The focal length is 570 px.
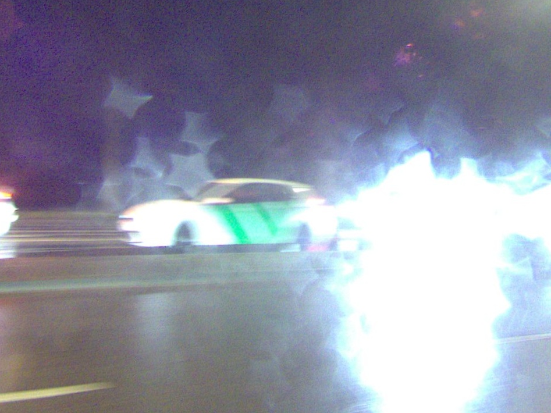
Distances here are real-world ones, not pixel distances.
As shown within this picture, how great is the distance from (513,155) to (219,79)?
22563mm

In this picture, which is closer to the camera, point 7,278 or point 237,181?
point 7,278

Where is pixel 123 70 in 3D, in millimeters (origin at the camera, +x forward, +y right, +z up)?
(21583, -5870, 5022)

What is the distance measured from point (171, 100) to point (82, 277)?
17.6 meters

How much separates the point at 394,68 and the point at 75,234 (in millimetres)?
31613

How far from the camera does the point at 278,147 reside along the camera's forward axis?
3637 cm

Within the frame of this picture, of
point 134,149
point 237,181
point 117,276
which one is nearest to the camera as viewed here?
point 117,276

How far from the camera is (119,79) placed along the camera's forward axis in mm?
21568

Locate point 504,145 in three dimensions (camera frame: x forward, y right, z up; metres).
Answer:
(42.22, 16.46, 4.29)

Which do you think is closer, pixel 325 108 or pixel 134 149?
pixel 325 108

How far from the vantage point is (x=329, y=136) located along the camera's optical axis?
28.4 metres

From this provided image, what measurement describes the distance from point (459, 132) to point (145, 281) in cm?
3929

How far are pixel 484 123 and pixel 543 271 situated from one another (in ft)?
125

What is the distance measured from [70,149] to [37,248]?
2527cm

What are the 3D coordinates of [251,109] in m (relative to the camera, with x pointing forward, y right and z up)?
(35.98, -1.59, 5.88)

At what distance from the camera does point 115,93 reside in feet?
78.8

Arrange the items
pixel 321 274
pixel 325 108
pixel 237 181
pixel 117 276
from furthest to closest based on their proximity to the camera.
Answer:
pixel 325 108, pixel 237 181, pixel 321 274, pixel 117 276

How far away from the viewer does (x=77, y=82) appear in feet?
71.5

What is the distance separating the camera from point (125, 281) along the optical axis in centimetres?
751

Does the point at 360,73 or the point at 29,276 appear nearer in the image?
the point at 29,276

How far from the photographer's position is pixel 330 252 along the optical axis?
1010 cm

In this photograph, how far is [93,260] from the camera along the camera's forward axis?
8.07 m

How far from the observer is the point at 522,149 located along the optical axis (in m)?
43.6
